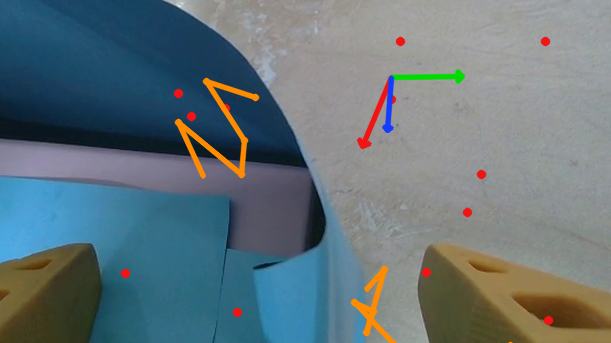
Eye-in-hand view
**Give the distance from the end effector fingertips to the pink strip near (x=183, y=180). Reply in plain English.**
2.6 centimeters away.

